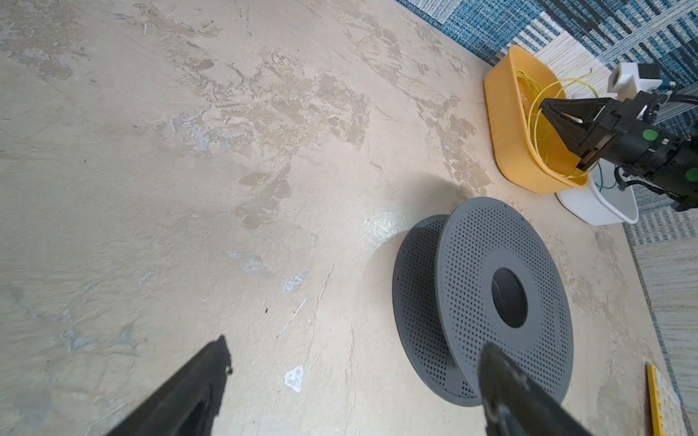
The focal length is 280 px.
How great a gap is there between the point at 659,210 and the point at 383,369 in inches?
30.66

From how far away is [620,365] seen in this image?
470mm

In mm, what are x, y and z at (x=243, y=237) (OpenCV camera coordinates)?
(-92, 15, 248)

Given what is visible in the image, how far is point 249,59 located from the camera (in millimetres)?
298

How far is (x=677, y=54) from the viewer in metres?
0.546

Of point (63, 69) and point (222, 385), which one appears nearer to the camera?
point (222, 385)

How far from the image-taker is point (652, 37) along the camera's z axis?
0.523 metres

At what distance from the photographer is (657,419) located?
45.3cm

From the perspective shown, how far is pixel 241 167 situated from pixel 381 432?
0.255m

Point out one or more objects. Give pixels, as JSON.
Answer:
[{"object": "teal cable", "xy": [601, 186]}]

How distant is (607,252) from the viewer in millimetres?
566

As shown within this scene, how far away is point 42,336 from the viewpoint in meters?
0.179

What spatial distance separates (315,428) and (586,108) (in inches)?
19.53

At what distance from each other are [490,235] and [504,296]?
0.076 meters

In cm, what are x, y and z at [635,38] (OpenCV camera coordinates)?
(56.6, -33.2, 52.8)

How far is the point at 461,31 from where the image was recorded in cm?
54.3

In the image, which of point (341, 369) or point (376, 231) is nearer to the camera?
point (341, 369)

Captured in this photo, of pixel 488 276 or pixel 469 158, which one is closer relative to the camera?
pixel 488 276
